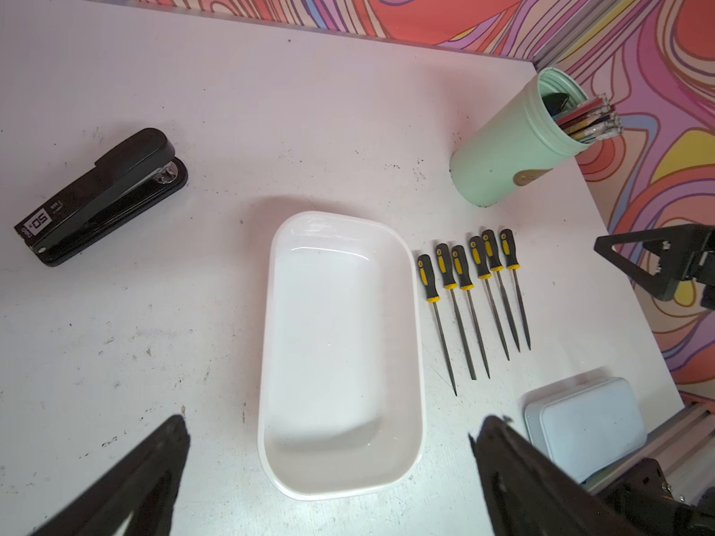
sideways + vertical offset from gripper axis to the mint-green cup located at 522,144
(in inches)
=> Right: 9.7 in, up: 1.7 in
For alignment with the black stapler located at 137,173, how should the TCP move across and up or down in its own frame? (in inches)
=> Left: 7.3 in, up: 1.2 in
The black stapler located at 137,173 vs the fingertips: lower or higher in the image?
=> Higher
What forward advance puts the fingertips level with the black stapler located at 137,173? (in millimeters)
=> 231 mm
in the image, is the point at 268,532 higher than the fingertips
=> No
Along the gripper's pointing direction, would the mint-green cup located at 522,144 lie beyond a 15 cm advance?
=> Yes
